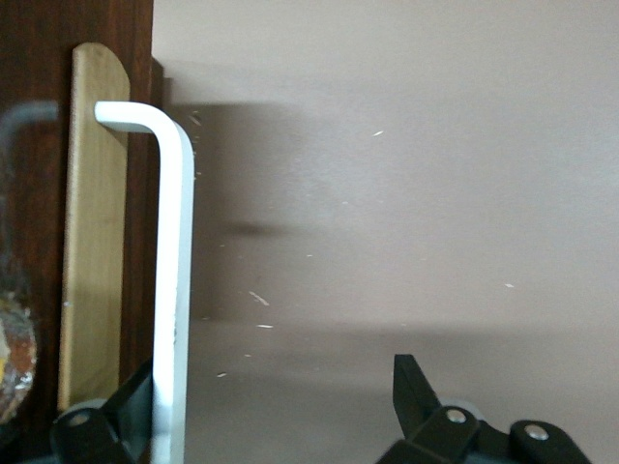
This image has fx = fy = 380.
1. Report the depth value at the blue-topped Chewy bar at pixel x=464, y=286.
This image doesn't seem to have a blue-topped Chewy bar in it.
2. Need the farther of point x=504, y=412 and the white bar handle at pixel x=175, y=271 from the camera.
The more distant is point x=504, y=412.
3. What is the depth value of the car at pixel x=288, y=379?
I can't tell, because I don't see any car.
